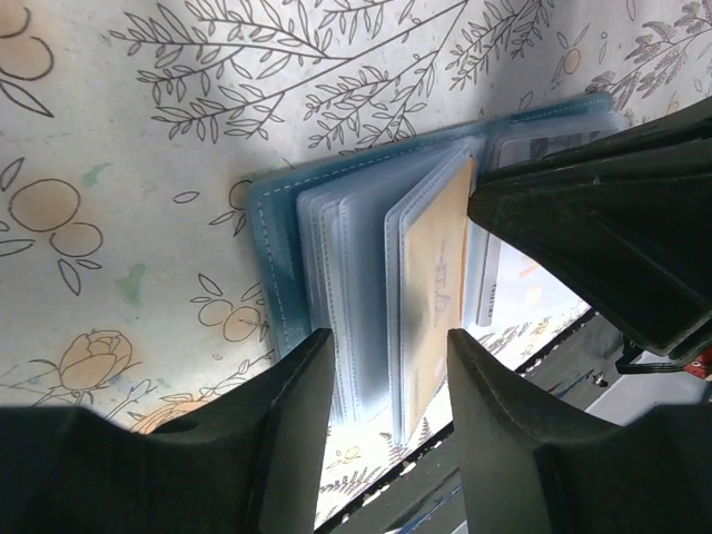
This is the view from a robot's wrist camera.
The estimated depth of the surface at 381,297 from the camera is 15.5 cm.
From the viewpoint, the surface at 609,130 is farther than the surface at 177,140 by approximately 7.2 cm.
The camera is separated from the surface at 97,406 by 13.7 cm.
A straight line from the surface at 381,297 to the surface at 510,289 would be 7.5 cm long.
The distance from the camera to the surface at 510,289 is 20.3 cm.
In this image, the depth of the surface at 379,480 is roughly 24.9 cm.
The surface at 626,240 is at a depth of 13.6 cm.
